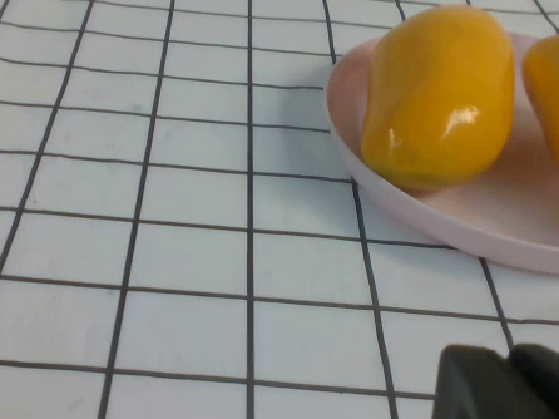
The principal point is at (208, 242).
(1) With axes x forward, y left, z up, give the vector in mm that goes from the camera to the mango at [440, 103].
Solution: (305, -93, 56)
